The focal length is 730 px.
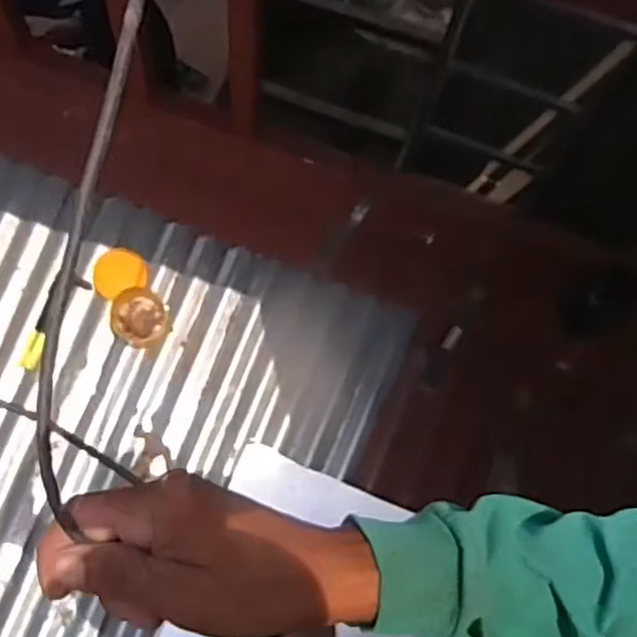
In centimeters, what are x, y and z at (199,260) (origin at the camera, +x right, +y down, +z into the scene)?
(-26.9, -12.1, 164.7)

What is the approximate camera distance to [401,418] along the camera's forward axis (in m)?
1.54

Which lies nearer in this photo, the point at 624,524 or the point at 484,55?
the point at 624,524

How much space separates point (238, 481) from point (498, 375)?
1.936ft

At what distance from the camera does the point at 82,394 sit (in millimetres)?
1572

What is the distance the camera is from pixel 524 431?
1.56 metres

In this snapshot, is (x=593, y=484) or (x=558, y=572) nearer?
(x=558, y=572)

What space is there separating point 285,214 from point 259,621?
4.509 ft

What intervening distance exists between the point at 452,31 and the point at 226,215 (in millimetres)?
1140

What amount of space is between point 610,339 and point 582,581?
1.34 metres

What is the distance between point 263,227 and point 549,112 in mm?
1494

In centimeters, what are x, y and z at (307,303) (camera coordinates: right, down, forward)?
(-2.8, -2.4, 161.7)

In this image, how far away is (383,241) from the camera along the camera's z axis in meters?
1.64

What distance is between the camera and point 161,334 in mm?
1606

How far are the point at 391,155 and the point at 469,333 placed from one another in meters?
1.28

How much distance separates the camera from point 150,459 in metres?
1.54

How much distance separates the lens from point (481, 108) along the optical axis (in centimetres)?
267.8

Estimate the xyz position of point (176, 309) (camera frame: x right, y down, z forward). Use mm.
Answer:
(-320, -14, 1623)

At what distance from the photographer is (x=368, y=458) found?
151.0 cm

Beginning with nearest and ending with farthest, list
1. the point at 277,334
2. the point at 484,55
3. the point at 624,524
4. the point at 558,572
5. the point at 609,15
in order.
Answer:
the point at 558,572
the point at 624,524
the point at 277,334
the point at 609,15
the point at 484,55

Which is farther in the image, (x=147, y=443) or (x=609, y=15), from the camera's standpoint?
(x=609, y=15)

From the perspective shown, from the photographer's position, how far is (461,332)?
1.58 m

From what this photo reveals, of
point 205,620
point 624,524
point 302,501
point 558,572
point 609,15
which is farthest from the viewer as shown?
point 609,15
